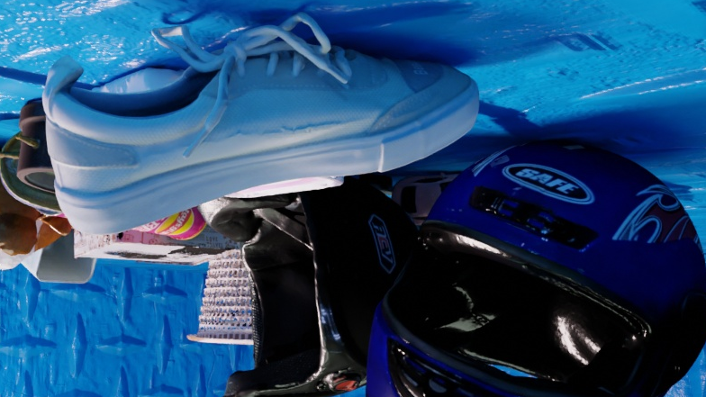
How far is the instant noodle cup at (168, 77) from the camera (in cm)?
57.5
